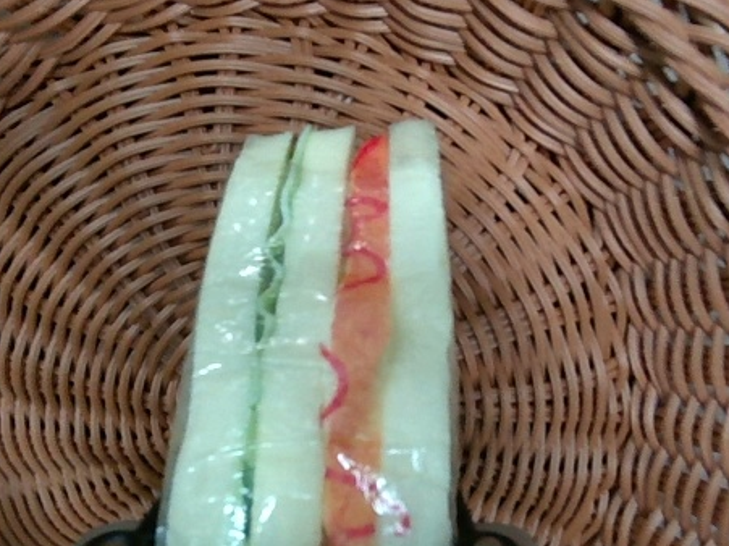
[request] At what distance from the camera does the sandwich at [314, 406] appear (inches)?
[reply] 4.3 inches.
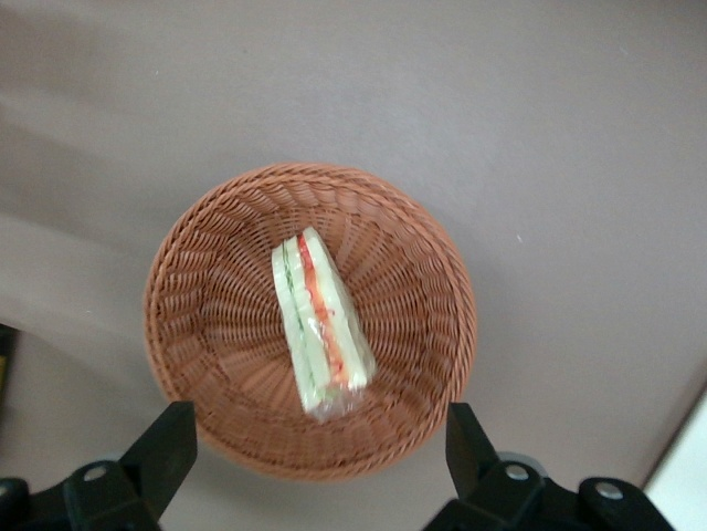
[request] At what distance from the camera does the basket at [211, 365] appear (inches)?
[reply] 16.8 inches.
